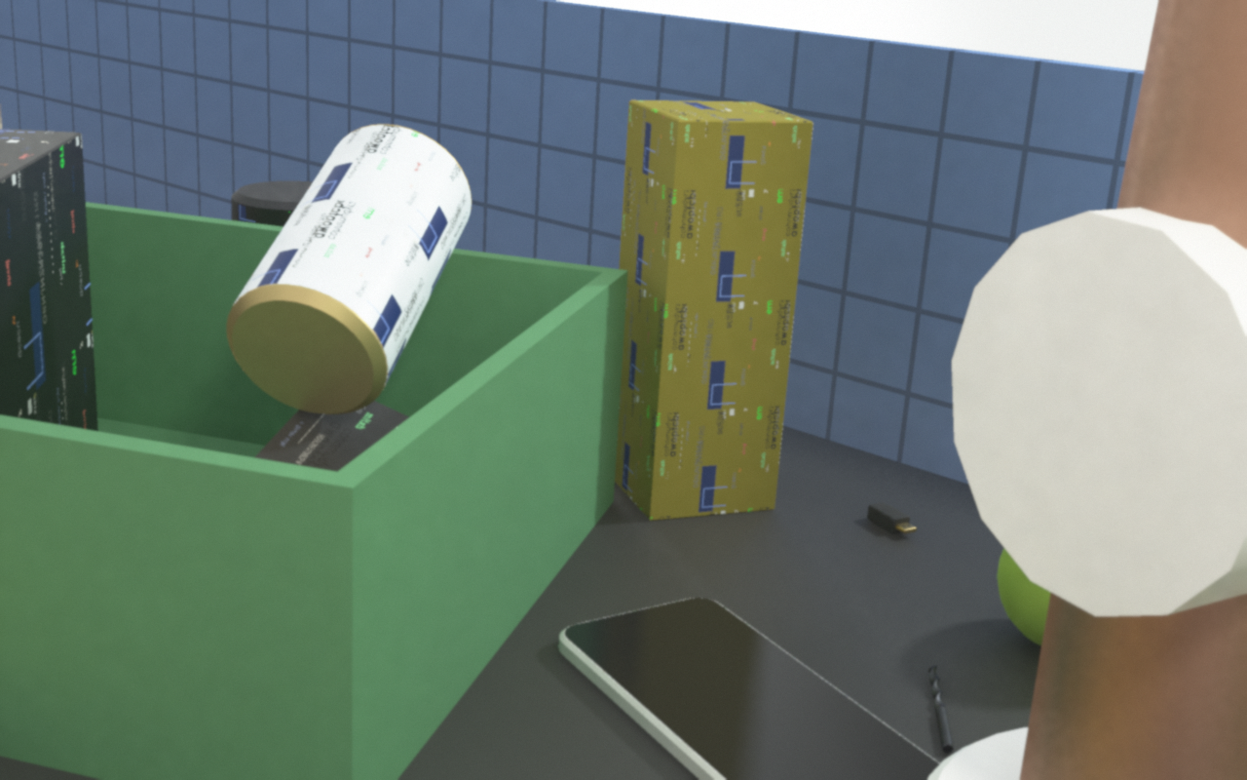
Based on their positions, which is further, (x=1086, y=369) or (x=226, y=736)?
(x=226, y=736)

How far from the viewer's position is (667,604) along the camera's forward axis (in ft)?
2.027

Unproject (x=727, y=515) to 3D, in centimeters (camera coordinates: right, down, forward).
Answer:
(5.2, 6.3, 73.4)

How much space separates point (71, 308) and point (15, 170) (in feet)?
0.333

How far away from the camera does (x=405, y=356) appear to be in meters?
0.739

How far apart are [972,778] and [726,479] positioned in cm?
28.7

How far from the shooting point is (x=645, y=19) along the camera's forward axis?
1.058 metres

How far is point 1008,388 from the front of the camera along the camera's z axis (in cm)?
38.6

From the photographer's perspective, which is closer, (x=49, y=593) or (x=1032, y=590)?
(x=49, y=593)

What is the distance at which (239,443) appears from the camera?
2.555ft

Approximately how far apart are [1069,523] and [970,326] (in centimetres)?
5.9

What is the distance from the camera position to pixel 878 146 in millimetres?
956

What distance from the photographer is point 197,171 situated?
4.780 ft

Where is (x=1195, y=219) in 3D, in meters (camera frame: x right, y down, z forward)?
(0.136, -0.041, 0.349)

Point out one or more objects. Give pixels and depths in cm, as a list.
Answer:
- box (708, 302): 69.3 cm

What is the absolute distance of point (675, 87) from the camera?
41.45 inches

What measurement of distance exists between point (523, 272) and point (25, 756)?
319mm

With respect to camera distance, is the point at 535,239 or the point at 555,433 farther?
the point at 535,239
